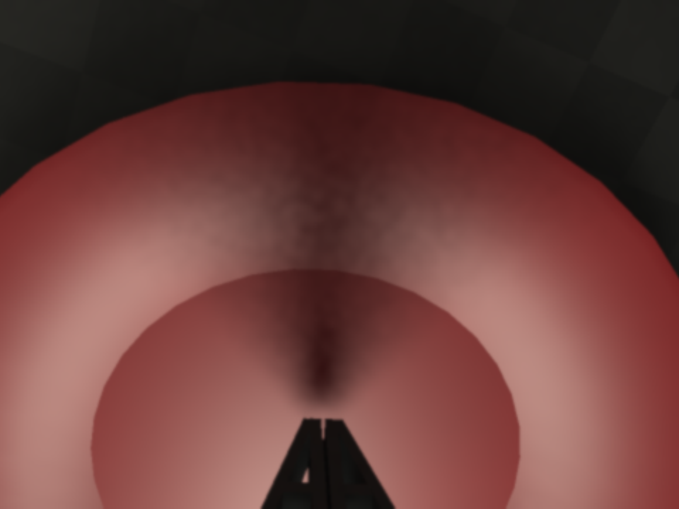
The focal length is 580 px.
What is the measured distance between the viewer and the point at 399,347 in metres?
0.152

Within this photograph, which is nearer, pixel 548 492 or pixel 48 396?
pixel 48 396

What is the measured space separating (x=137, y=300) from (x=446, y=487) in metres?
0.101

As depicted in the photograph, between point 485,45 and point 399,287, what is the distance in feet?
0.194

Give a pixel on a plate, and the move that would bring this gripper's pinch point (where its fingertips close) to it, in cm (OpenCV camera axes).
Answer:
(296, 304), offset (-0.6, -3.4, -0.3)

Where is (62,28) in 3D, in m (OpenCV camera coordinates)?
(-0.061, -0.050, 0.124)

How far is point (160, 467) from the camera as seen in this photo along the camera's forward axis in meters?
0.159

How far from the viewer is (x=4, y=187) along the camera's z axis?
13.5 centimetres

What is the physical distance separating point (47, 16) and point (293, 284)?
3.22 inches

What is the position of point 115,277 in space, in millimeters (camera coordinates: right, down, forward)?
(-53, 6, 134)

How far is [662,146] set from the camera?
14.3 centimetres

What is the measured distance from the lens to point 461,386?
6.17 inches

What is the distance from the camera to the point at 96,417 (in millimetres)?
153

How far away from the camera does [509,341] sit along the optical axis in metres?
0.150

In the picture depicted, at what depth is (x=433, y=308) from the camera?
0.149 metres

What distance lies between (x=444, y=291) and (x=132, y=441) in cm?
9.3

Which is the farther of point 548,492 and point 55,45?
point 548,492
